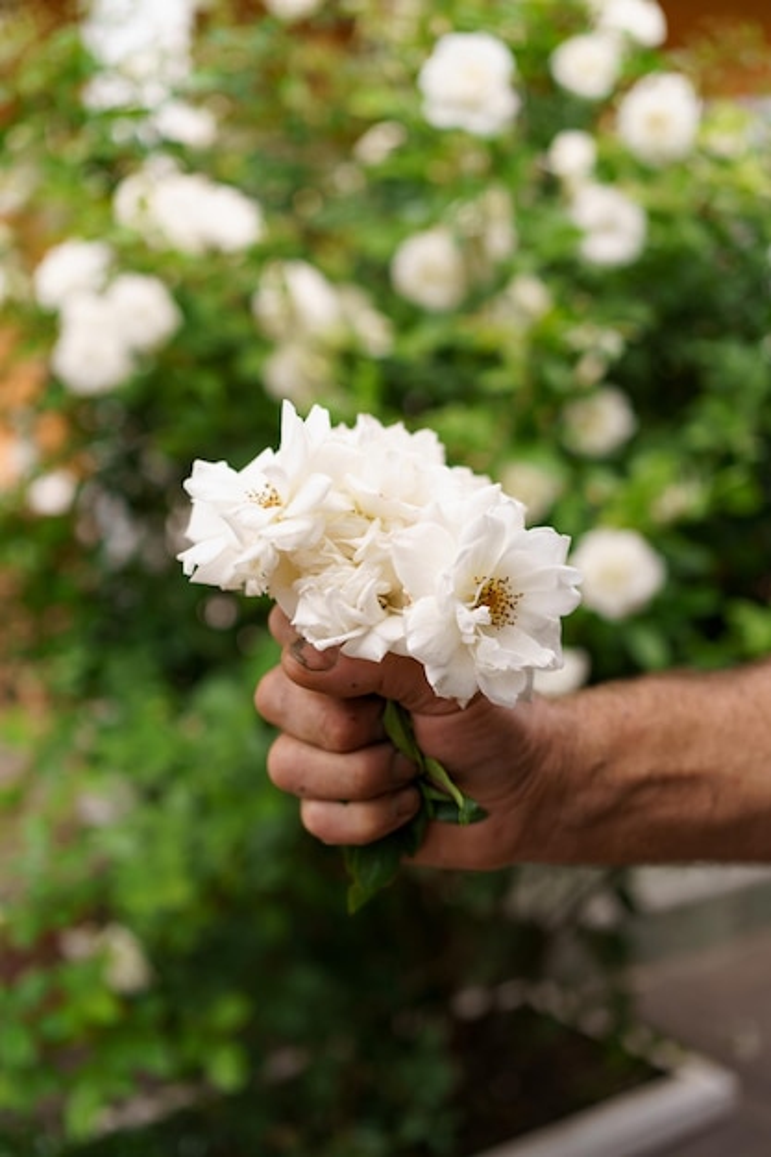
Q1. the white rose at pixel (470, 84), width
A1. 74 millimetres

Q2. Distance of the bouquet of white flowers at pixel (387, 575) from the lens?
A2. 764 millimetres

